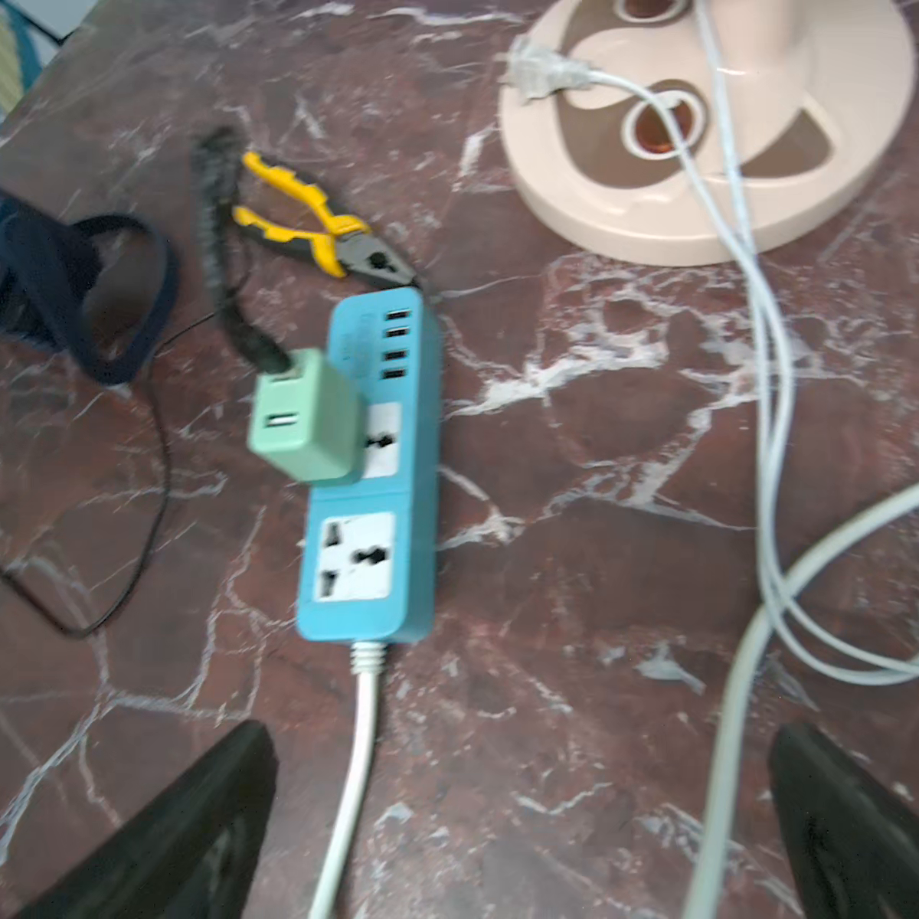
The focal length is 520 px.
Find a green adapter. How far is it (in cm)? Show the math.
Location: (304, 426)
Endpoints: (306, 349), (306, 482)
Apparent size = 482 - 349 = 133 px
Actual size ≈ 5.0 cm
Distance from the camera = focal length × actual size / apparent size = 520 × 5.0 / 133 = 19.5 cm
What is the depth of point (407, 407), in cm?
24.0
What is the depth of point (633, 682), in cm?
21.0
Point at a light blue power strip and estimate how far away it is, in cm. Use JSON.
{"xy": [414, 477], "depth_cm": 23.1}
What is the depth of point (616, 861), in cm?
19.1
